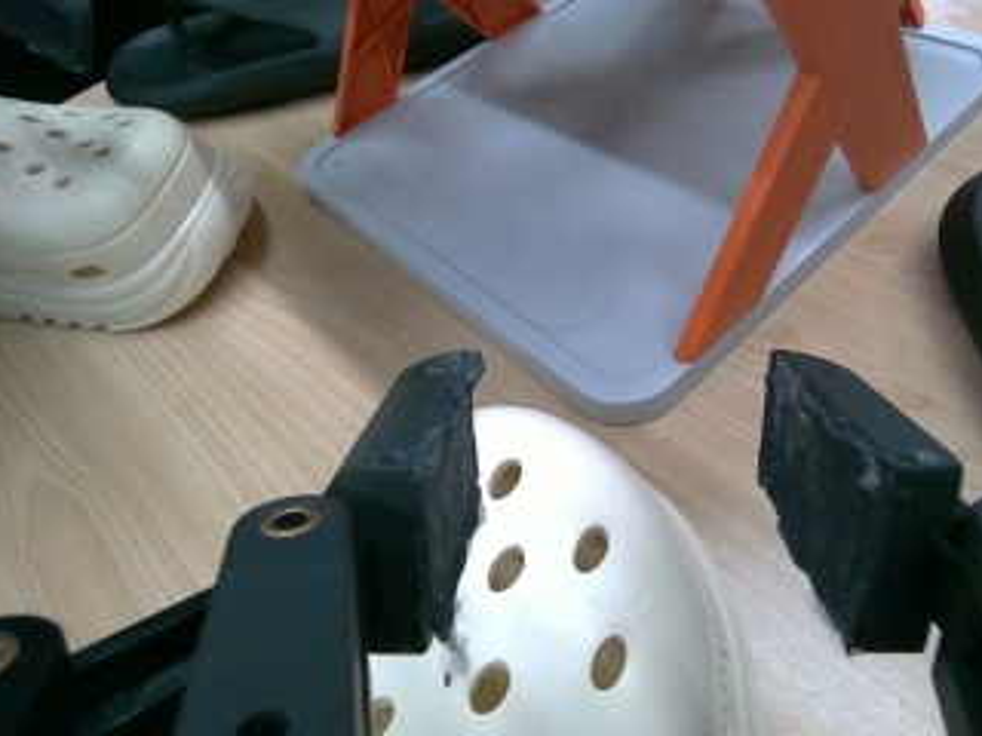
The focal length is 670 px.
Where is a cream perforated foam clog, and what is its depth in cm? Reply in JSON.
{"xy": [81, 207], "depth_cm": 25.7}
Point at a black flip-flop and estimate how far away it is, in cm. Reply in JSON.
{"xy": [240, 53], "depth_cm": 41.3}
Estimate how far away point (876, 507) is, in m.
0.072
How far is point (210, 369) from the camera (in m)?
0.275
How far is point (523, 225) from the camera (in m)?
0.280
